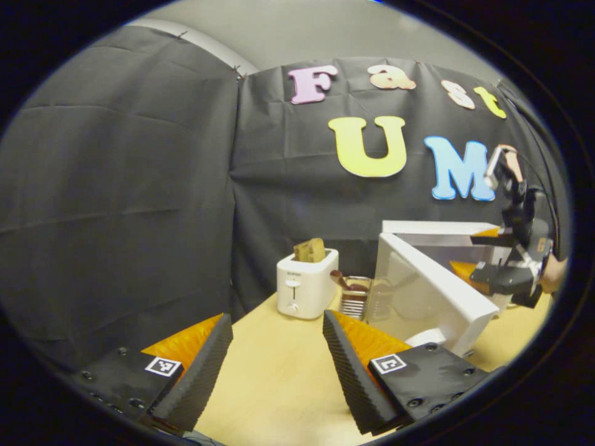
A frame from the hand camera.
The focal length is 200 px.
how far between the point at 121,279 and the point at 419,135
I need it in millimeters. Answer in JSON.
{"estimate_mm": 1285}
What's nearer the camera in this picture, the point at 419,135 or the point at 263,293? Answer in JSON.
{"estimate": "point at 419,135"}
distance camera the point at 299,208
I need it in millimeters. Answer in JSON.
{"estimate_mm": 843}
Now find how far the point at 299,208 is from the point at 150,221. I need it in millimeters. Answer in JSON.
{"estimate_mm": 590}
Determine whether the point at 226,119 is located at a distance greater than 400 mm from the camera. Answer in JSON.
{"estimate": true}
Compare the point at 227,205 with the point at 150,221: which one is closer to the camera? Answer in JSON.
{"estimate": "point at 150,221"}
